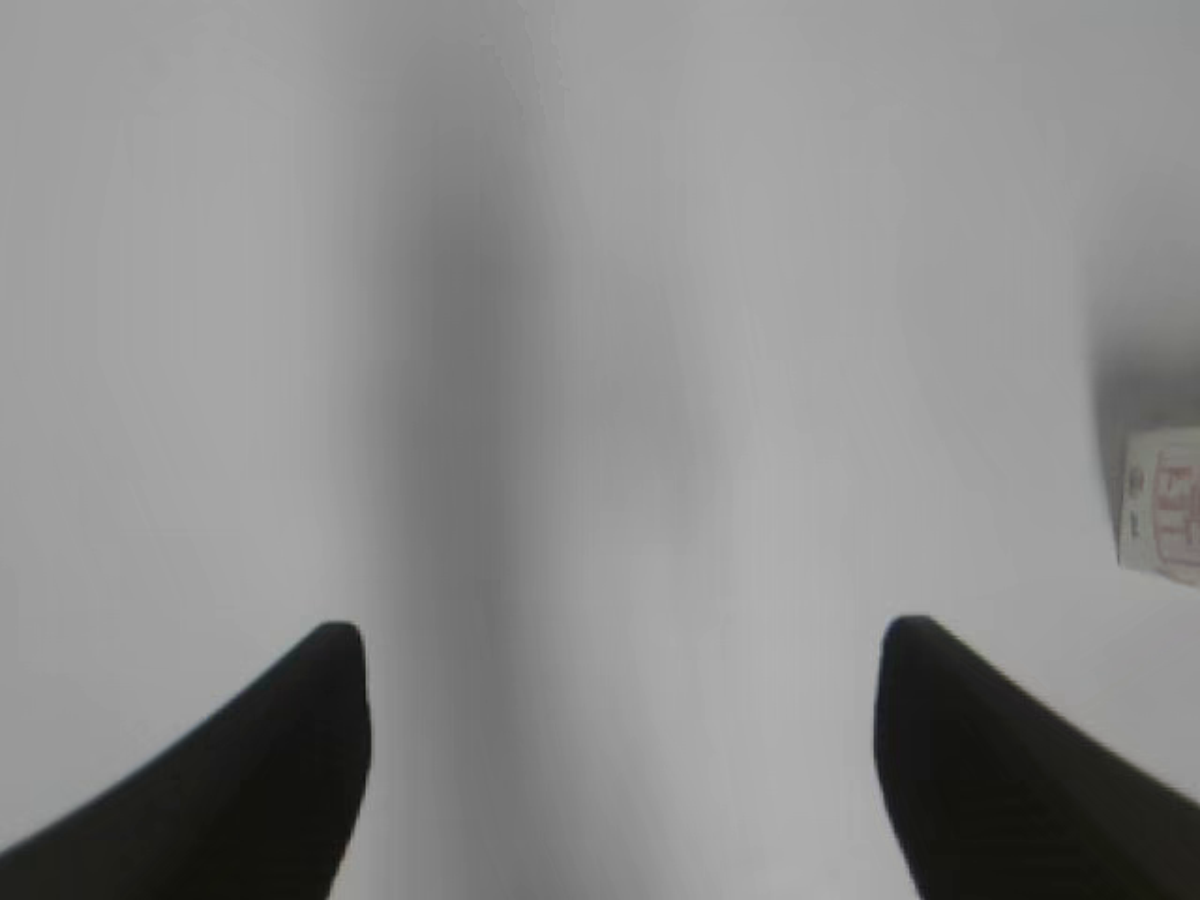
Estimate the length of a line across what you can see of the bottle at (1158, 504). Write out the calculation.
Real span ≈ 4.9 cm
Edges: (1158, 430), (1158, 574)
Apparent span = 574 - 430 = 144 px
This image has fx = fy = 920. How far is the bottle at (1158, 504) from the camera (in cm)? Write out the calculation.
Depth = focal length · real span / apparent span = 920 · 4.9 / 144 = 31.3 cm
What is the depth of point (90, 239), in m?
0.375
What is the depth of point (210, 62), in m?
0.375
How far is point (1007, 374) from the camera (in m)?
0.339
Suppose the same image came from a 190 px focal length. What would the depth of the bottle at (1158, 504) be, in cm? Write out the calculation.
Depth = focal length · real span / apparent span = 190 · 4.9 / 144 = 6.5 cm
